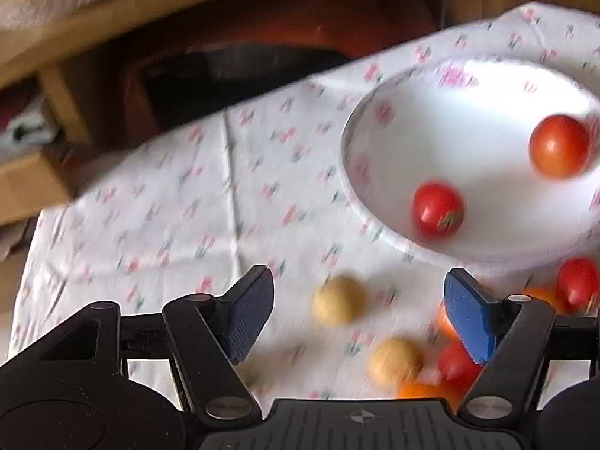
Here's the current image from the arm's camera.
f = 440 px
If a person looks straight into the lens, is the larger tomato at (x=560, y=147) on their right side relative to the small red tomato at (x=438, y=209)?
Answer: no
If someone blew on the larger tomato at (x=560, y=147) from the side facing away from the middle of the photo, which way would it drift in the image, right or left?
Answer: left
